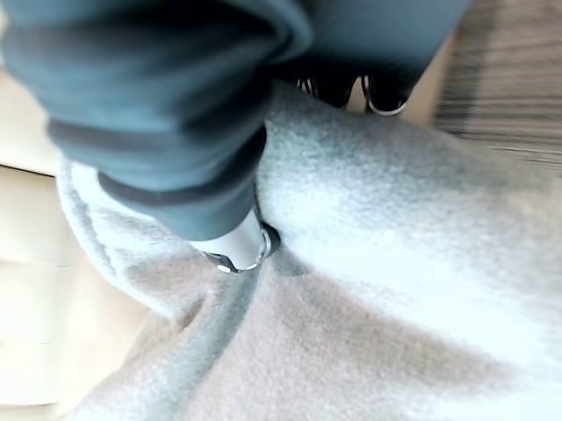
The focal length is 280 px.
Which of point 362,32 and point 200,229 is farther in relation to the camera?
point 200,229

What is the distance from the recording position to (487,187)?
0.306ft

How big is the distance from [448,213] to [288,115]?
0.218 feet

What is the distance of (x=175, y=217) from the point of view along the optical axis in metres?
0.071

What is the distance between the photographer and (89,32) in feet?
0.124

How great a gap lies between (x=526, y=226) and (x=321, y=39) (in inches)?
3.55

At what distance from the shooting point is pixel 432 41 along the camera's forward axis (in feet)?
0.214

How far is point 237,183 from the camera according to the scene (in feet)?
0.245

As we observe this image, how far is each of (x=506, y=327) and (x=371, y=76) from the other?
0.099 meters

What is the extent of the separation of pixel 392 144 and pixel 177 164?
0.074 m

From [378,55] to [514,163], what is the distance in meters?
0.064

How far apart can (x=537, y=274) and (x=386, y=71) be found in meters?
0.083

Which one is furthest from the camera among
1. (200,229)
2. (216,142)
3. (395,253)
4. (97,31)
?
(395,253)

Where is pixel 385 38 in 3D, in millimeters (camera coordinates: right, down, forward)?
(26, -41, 61)

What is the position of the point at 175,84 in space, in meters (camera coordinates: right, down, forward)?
(-0.015, -0.023, 0.046)

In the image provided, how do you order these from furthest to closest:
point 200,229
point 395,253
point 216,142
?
point 395,253
point 200,229
point 216,142

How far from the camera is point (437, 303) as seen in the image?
0.355 ft

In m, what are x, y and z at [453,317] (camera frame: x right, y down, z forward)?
(0.071, 0.036, 0.107)

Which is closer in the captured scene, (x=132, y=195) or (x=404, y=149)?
(x=132, y=195)

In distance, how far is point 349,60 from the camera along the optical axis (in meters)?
0.075

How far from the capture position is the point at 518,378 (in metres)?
0.099

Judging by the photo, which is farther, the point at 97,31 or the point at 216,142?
the point at 216,142

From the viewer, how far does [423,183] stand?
0.097m
